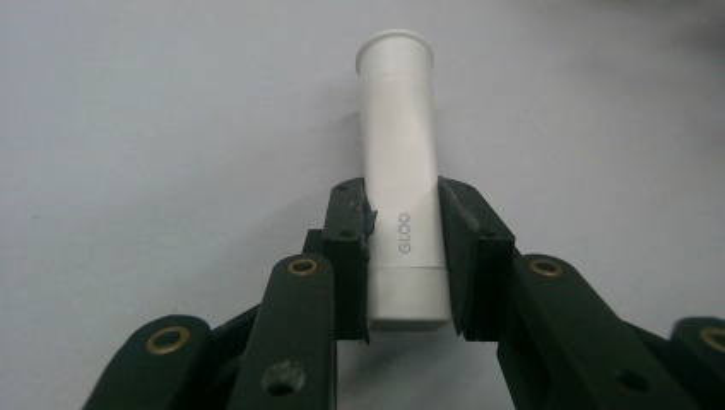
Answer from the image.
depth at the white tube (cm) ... 7.8
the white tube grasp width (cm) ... 1.7
